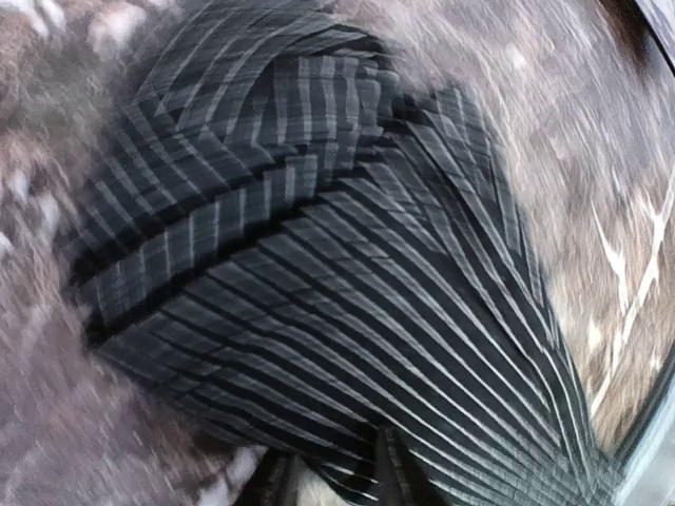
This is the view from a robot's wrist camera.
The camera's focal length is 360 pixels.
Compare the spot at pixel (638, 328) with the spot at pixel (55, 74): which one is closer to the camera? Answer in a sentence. Of the two, the spot at pixel (638, 328) and the spot at pixel (55, 74), the one nearest the camera is the spot at pixel (55, 74).
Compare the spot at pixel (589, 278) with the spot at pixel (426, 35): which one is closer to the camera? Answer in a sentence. Of the two, the spot at pixel (589, 278) and the spot at pixel (426, 35), the one nearest the camera is the spot at pixel (426, 35).
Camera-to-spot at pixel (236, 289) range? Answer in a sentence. The estimated depth of the spot at pixel (236, 289) from the camera is 8.7cm.
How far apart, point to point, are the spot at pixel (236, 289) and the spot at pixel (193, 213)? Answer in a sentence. The actual distance between the spot at pixel (236, 289) and the spot at pixel (193, 213) is close to 2.1cm.
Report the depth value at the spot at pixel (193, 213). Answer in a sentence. The camera sees the spot at pixel (193, 213) at a depth of 8.3cm.
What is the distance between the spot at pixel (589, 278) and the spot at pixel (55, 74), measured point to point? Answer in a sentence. The vector from the spot at pixel (589, 278) to the spot at pixel (55, 74) has a length of 21.1cm.
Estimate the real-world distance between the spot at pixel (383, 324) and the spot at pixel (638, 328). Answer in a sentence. The straight-line distance between the spot at pixel (383, 324) and the spot at pixel (638, 328) is 19.0cm.
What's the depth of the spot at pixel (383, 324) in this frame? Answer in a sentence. The spot at pixel (383, 324) lies at roughly 10.0cm from the camera.
